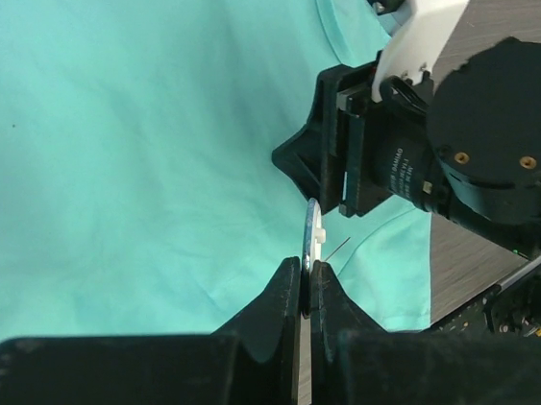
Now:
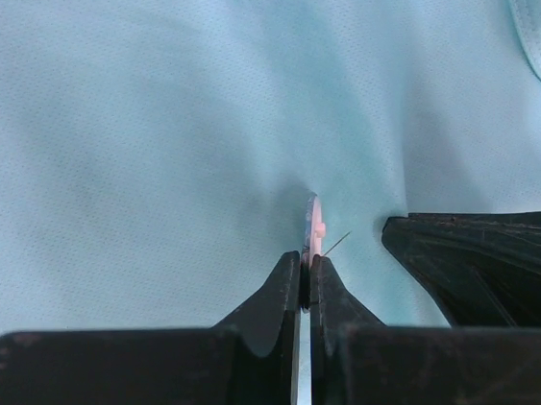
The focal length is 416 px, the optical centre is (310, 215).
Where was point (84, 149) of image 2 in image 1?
[169, 140]
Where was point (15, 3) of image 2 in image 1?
[143, 78]
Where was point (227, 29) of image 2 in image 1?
[227, 88]
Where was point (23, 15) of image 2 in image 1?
[146, 83]
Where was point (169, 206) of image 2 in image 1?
[206, 167]
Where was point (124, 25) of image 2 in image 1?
[185, 87]
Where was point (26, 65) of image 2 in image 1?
[146, 103]
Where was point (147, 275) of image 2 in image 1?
[197, 201]
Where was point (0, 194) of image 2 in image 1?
[134, 160]
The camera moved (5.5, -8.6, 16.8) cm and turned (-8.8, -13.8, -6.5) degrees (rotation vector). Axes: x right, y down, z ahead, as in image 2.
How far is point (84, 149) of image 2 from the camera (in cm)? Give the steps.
Match in image 1: (169, 140)
Lens distortion: small
With the camera's turn undone = (169, 140) rotated by (8.8, 13.8, 6.5) degrees = (283, 67)
Disparity in x = 283 - 84 = 199 px
Pixels from centre = 283 - 310 = -27 px
Depth = (focal length * move right - pixels from centre * move ahead) / disparity = (416 * 5.5 - (-27) * 16.8) / 199 = (2288 - (-453.6)) / 199 = 2741.6 / 199 = 13.8 cm
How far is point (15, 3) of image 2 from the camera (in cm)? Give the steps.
Match in image 1: (143, 78)
Lens distortion: small
With the camera's turn undone = (143, 78) rotated by (8.8, 13.8, 6.5) degrees = (264, 1)
Disparity in x = 264 - 15 = 249 px
Pixels from centre = 264 - 310 = -46 px
Depth = (focal length * move right - pixels from centre * move ahead) / disparity = (416 * 5.5 - (-46) * 16.8) / 249 = (2288 - (-772.8)) / 249 = 3060.8 / 249 = 12.3 cm
